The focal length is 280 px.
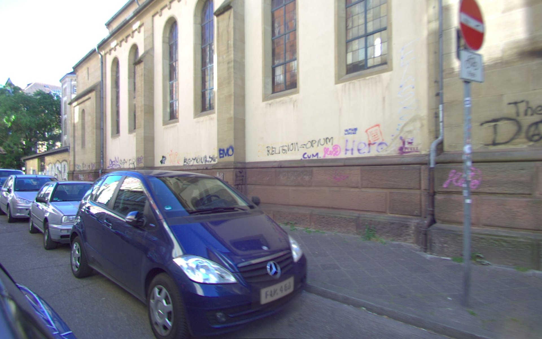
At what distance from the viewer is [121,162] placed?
15259mm

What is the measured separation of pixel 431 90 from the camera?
5.36 m

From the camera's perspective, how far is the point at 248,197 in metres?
4.04

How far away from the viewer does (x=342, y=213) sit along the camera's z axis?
6.39m

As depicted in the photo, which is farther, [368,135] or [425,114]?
[368,135]

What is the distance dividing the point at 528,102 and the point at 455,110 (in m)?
0.90

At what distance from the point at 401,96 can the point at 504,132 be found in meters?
1.92

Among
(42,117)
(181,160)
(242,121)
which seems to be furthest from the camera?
(42,117)

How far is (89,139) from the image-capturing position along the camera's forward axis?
17594 millimetres

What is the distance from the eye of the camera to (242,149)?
8.70 meters

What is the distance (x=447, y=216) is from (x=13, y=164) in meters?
49.0

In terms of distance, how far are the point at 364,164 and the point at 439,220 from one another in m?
1.79

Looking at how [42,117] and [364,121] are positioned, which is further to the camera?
[42,117]

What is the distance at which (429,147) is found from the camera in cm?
540

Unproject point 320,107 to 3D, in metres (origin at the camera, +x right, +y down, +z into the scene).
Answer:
(1.34, -1.48, 7.05)

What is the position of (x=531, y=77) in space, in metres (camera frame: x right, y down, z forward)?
(3.83, -1.28, 4.08)

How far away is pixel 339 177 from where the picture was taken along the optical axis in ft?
21.3

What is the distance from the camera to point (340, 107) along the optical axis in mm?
6652

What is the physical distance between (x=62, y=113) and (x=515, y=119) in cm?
4916

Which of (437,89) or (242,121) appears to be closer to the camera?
(437,89)

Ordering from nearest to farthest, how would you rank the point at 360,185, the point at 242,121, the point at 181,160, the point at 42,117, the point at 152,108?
the point at 360,185 < the point at 242,121 < the point at 181,160 < the point at 152,108 < the point at 42,117

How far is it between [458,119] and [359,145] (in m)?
2.00

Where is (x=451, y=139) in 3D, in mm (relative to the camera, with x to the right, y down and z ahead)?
(3130, -480, 4779)
